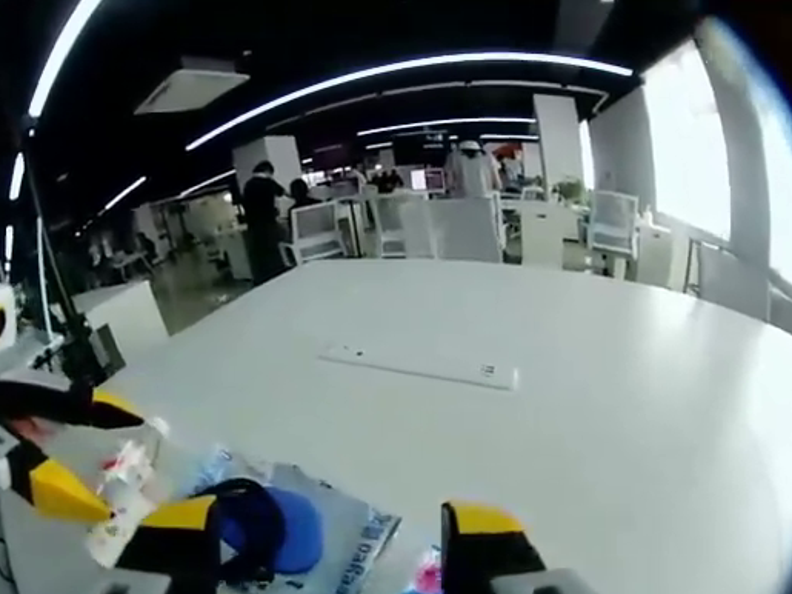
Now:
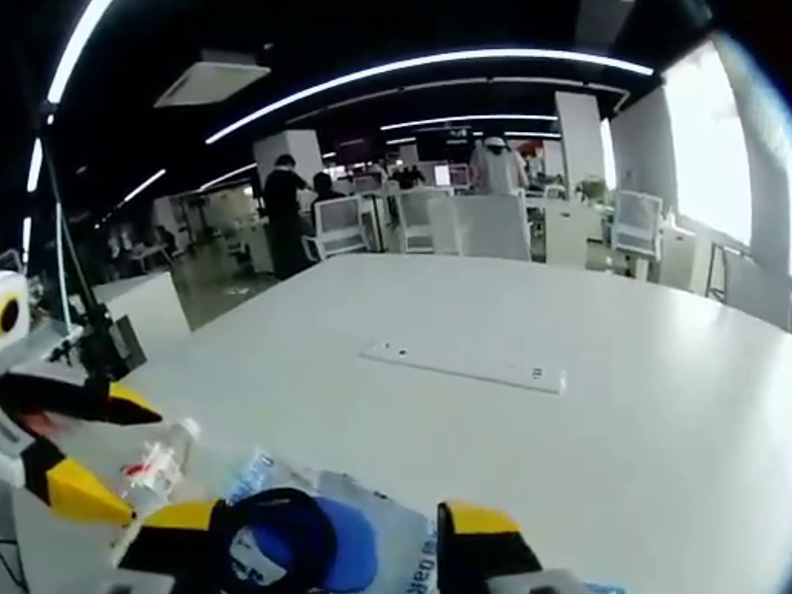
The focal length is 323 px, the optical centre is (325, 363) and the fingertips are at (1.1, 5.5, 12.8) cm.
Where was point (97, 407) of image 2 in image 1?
[81, 411]
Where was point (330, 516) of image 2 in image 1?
[280, 504]
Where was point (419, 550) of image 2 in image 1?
[358, 534]
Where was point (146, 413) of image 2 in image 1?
[128, 416]
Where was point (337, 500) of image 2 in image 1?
[288, 490]
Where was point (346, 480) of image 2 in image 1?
[296, 472]
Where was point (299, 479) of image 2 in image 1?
[254, 471]
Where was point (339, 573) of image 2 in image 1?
[285, 555]
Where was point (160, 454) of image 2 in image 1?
[132, 451]
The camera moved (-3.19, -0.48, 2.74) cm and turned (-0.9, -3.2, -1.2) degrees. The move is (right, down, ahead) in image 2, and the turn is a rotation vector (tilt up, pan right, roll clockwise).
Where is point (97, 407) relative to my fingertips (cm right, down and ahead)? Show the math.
Same point in image 1: (81, 411)
Lens distortion: too large to triangulate
Depth by eye ≈ 19.4 cm
Right of the camera ≈ -16.9 cm
Down from the camera ≈ 3.2 cm
Offset = (right, down, depth) - fingertips = (-16.9, 3.2, 19.4) - (1.1, 5.5, 12.8) = (-18.0, -2.3, 6.6) cm
Between the fingers? no
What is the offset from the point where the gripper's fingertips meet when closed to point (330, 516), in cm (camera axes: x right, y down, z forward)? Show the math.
Same point in image 1: (280, 504)
Lens distortion: too large to triangulate
Depth by eye ≈ 24.6 cm
Right of the camera ≈ 0.4 cm
Down from the camera ≈ 12.7 cm
Offset = (right, down, depth) - fingertips = (0.4, 12.7, 24.6) - (1.1, 5.5, 12.8) = (-0.7, 7.2, 11.8) cm
Between the fingers? no
